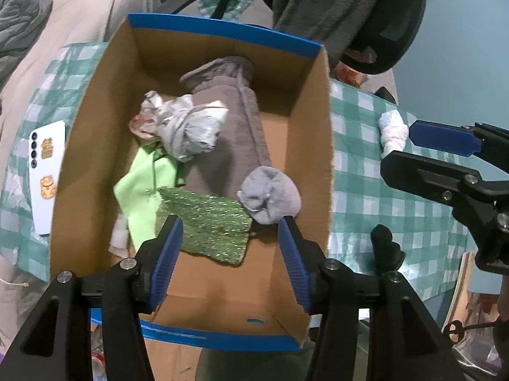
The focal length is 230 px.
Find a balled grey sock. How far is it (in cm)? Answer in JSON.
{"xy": [269, 195], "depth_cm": 20.7}
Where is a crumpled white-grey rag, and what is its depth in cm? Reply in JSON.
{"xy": [186, 127], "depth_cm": 19.8}
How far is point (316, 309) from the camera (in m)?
0.063
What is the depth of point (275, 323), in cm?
19.1
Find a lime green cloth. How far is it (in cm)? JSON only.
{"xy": [142, 186], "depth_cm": 24.7}
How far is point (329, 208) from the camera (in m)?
0.169
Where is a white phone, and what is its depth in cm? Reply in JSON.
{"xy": [46, 178], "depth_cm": 24.3}
